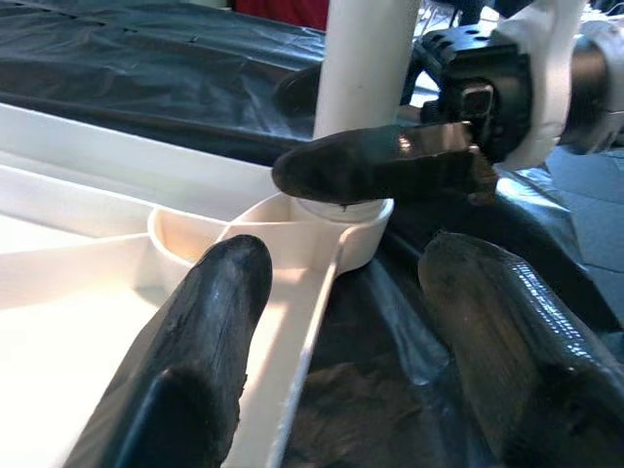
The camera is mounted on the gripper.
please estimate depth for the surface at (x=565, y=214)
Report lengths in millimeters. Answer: 280 millimeters
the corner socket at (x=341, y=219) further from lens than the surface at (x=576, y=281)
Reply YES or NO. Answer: NO
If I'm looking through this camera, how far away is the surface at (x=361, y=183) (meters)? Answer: 0.147 meters
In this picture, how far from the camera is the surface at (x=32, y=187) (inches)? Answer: 7.6 inches
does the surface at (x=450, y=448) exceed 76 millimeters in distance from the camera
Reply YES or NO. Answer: YES
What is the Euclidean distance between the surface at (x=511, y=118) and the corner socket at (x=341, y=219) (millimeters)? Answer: 79 millimeters
